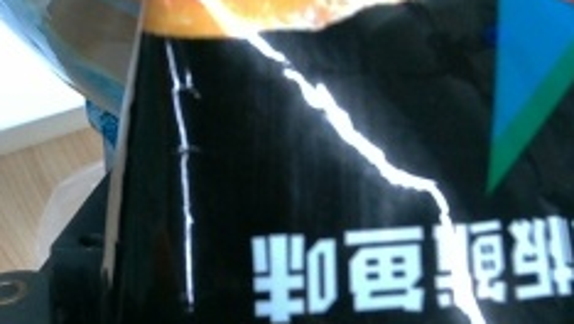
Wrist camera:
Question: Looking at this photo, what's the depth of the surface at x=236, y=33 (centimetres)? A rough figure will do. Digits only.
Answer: 5

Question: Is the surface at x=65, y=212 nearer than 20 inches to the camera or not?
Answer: yep

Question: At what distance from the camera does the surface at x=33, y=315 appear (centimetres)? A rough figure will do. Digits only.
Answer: 7

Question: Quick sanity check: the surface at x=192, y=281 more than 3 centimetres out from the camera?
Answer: yep

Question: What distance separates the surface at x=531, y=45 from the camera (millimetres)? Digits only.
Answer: 59

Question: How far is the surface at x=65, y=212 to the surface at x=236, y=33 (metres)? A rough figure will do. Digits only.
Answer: 0.20

